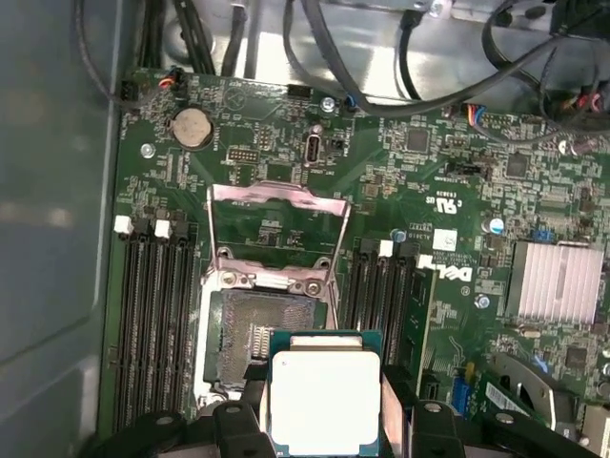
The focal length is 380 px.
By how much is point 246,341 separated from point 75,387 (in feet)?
0.300

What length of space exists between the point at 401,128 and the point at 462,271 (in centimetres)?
8.9

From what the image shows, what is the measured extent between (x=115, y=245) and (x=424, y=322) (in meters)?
0.170

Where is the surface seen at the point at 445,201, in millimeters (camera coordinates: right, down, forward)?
(80, -18, 213)

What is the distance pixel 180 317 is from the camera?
8.29 inches

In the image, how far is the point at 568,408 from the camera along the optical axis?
0.152 meters

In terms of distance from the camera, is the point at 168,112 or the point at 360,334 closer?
the point at 360,334

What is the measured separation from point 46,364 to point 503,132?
260 mm

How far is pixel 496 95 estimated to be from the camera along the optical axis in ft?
0.724

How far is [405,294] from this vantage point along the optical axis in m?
0.209

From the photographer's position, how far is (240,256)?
0.696ft

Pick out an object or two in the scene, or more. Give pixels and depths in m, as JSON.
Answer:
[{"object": "cpu", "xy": [325, 397], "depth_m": 0.142}, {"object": "open motherboard socket", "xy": [250, 333], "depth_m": 0.212}]

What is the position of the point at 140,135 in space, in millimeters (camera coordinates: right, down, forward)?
(-90, -54, 206)

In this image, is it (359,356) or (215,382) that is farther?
(215,382)

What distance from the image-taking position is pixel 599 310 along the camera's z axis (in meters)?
0.219

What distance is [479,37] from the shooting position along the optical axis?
0.223 m

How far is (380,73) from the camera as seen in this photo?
220mm

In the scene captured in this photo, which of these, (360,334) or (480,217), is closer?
(360,334)
